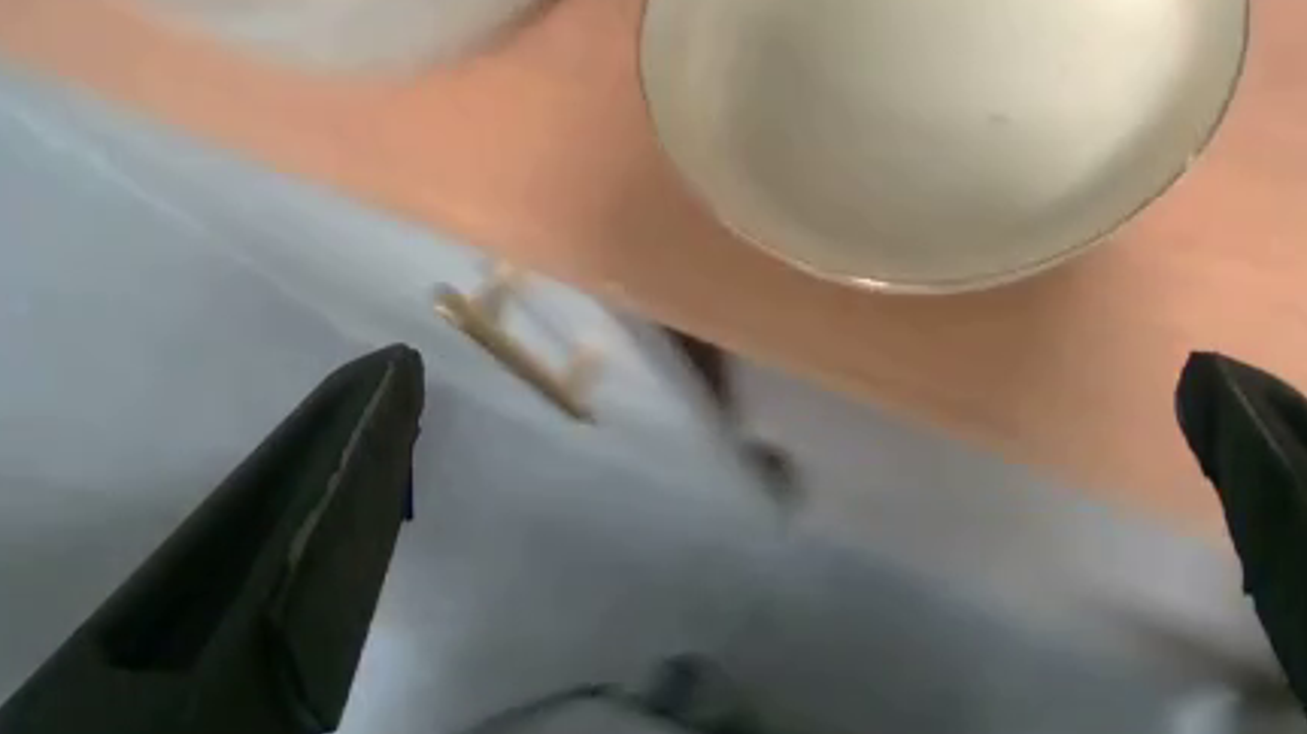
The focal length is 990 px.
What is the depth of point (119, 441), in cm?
68.3
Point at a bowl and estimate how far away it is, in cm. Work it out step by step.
Position in the image: (950, 25)
Edge pixels: (644, 74), (1235, 74)
Span in pixels = 1235 - 644 = 591 px
Real span: about 14.8 cm
Distance = focal length * real span / span in pixels = 990 * 14.8 / 591 = 24.8 cm
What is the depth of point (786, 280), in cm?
25.4
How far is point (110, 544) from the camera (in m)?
0.731
